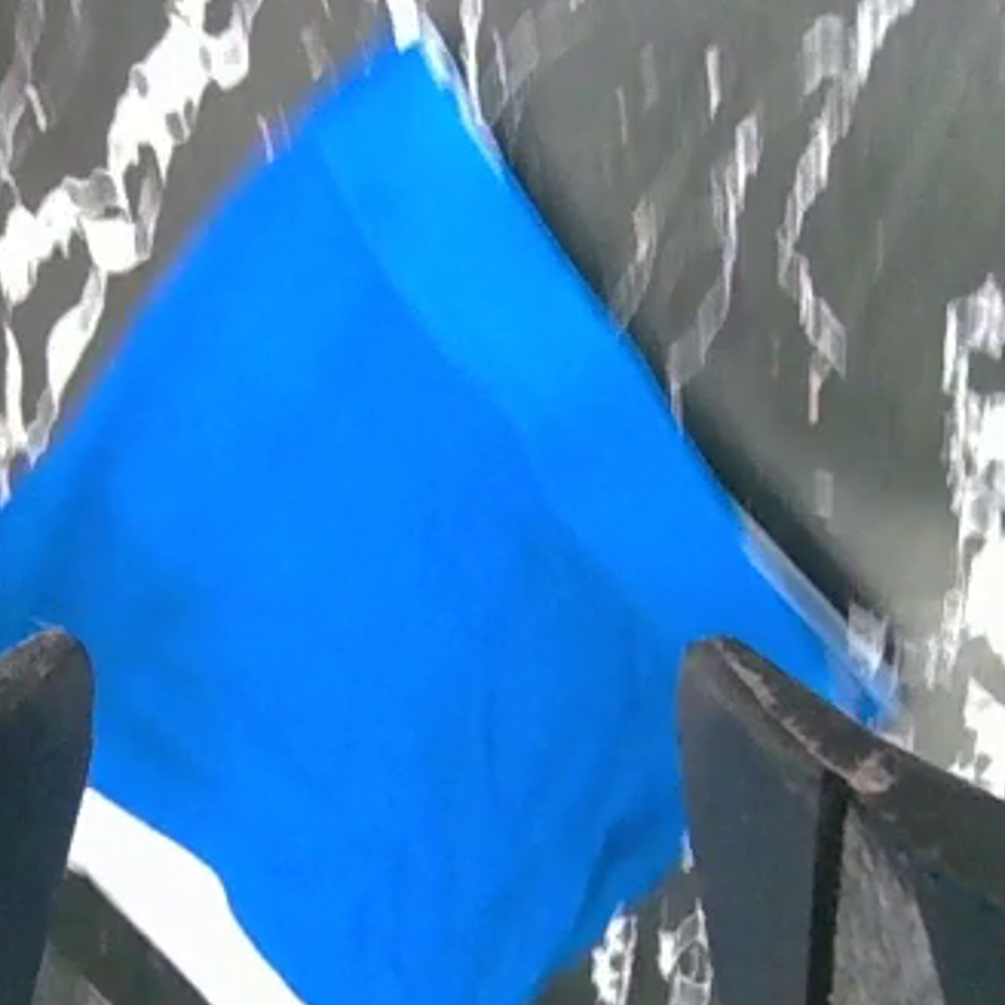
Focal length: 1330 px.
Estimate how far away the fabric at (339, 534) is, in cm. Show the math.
Real size ≈ 16.7 cm
Edge pixels: (139, 322), (661, 875)
Size in pixels = √((661 - 139)² + (875 - 322)²) = 760 px
Distance = focal length × real size / size in pixels = 1330 × 16.7 / 760 = 29.2 cm
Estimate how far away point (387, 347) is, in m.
0.276
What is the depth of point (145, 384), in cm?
30.8
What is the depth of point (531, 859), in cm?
27.8
